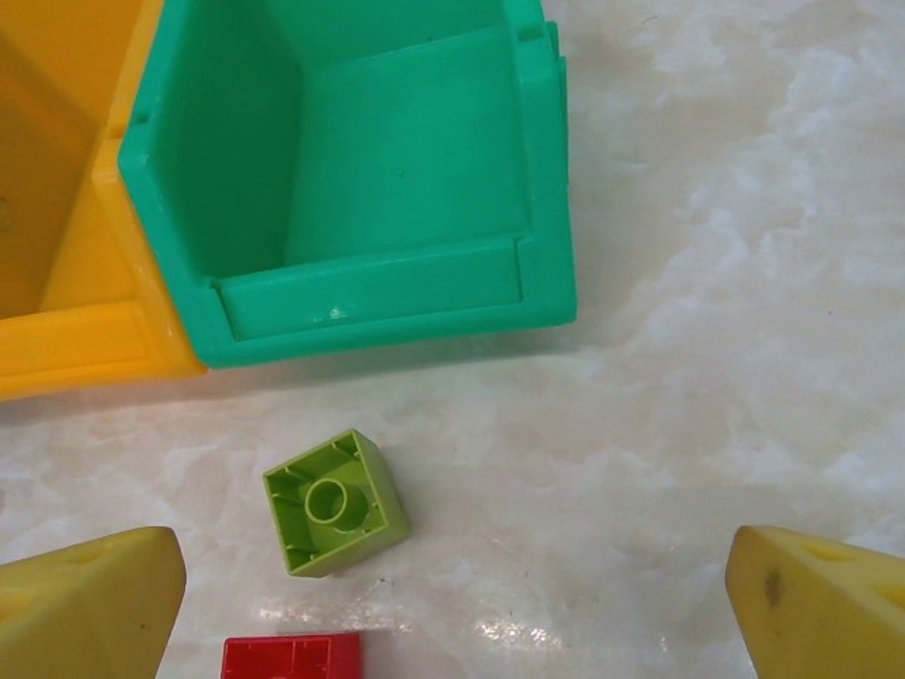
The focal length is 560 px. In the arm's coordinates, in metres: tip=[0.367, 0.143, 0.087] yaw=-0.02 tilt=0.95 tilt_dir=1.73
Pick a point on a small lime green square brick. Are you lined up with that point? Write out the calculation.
Small lime green square brick: at (334, 501)
Spot straight below the gripper: (521, 585)
Offset right in the image: about -0.056 m
Offset up in the image: about 0.025 m
Image right, in the arm's axes = (cos(yaw), sin(yaw)) = (cos(-0.02), sin(-0.02)) = (1.000, -0.020)
Image up, in the arm's axes = (-sin(yaw), cos(yaw)) = (0.020, 1.000)
Move = offset right * image right + offset up * image up = -0.056 * (1.000, -0.020) + 0.025 * (0.020, 1.000) = (-0.056, 0.026) m
New position = tip + move = (0.367, 0.143) + (-0.056, 0.026) = (0.311, 0.169) m
Length of the move = sqrt((-0.056)^2 + 0.026^2) = 0.062 m
Lined up (within 0.02 m)? 0.062 >= 0.02, so no
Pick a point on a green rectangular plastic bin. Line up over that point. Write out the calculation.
Green rectangular plastic bin: at (344, 169)
Spot straight below the gripper: (521, 585)
Offset right in the image: about -0.065 m
Offset up in the image: about 0.168 m
Image right, in the arm's axes = (cos(yaw), sin(yaw)) = (cos(-0.02), sin(-0.02)) = (1.000, -0.020)
Image up, in the arm's axes = (-sin(yaw), cos(yaw)) = (0.020, 1.000)
Move = offset right * image right + offset up * image up = -0.065 * (1.000, -0.020) + 0.168 * (0.020, 1.000) = (-0.062, 0.169) m
New position = tip + move = (0.367, 0.143) + (-0.062, 0.169) = (0.305, 0.312) m
Length of the move = sqrt((-0.062)^2 + 0.169^2) = 0.180 m
Lined up already (within 0.02 m)? 0.180 >= 0.02, so no
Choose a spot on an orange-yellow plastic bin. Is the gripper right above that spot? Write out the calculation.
Orange-yellow plastic bin: at (86, 310)
Spot straight below the gripper: (521, 585)
Offset right in the image: about -0.130 m
Offset up in the image: about 0.082 m
Image right, in the arm's axes = (cos(yaw), sin(yaw)) = (cos(-0.02), sin(-0.02)) = (1.000, -0.020)
Image up, in the arm's axes = (-sin(yaw), cos(yaw)) = (0.020, 1.000)
Move = offset right * image right + offset up * image up = -0.130 * (1.000, -0.020) + 0.082 * (0.020, 1.000) = (-0.128, 0.085) m
New position = tip + move = (0.367, 0.143) + (-0.128, 0.085) = (0.239, 0.228) m
Length of the move = sqrt((-0.128)^2 + 0.085^2) = 0.154 m
Lined up (within 0.02 m)? 0.154 >= 0.02, so no
